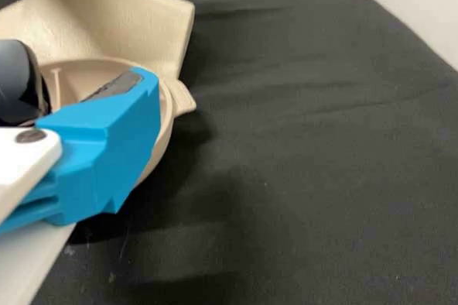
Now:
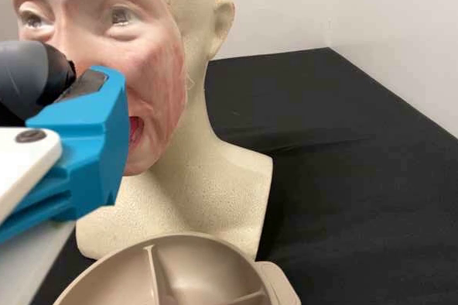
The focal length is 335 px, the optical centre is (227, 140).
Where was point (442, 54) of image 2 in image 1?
out of view
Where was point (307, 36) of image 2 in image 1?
out of view
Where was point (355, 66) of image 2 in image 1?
out of view
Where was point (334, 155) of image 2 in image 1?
[264, 18]
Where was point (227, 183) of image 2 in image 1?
[143, 15]
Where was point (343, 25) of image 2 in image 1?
out of view
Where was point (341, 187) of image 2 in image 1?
[264, 42]
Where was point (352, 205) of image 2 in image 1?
[270, 55]
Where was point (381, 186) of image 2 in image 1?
[300, 41]
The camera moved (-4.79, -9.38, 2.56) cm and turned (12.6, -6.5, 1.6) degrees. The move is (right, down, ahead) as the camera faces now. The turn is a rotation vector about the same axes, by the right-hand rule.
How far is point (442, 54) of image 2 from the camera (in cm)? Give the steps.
In image 1: out of view, so can't triangulate
Depth by eye ≈ 52.1 cm
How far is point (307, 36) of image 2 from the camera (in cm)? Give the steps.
In image 1: out of view, so can't triangulate
Depth by eye ≈ 99.1 cm
